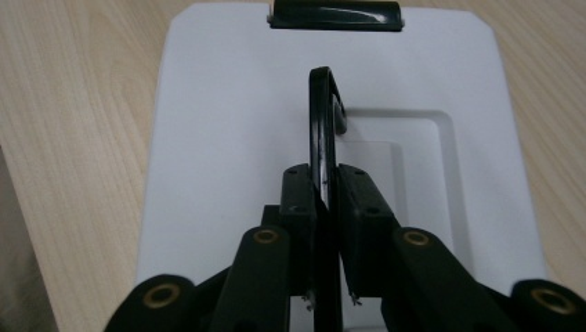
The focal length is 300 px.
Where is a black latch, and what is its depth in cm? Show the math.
Location: (336, 14)
Endpoints: (271, 13), (401, 17)
Apparent size = √((401 - 271)² + (17 - 13)²) = 130 px
Physical size ≈ 6.6 cm
Depth = focal length × physical size / apparent size = 300 × 6.6 / 130 = 15.2 cm
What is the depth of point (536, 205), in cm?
16.6
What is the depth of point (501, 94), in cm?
15.0
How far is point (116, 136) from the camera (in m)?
0.165
